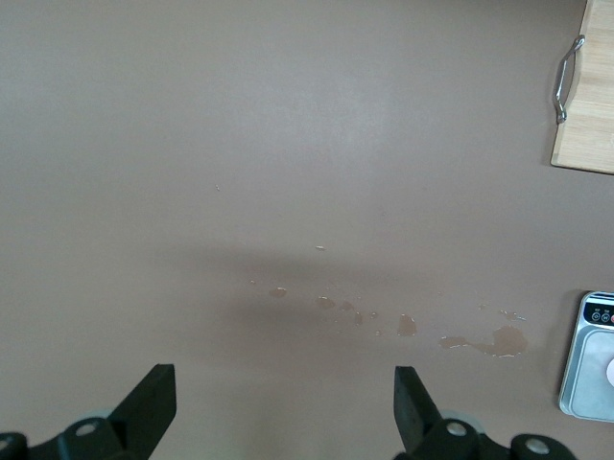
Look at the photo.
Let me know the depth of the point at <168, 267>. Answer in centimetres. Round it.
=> roughly 58 centimetres
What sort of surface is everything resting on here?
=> a plain greyish-beige surface
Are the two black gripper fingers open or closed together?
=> open
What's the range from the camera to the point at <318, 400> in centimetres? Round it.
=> roughly 61 centimetres
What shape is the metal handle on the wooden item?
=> a curved bow shape
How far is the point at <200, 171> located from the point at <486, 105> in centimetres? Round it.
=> roughly 43 centimetres
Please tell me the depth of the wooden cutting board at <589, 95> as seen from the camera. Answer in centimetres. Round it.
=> roughly 52 centimetres
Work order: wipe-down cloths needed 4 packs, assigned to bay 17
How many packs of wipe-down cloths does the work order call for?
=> 4 packs
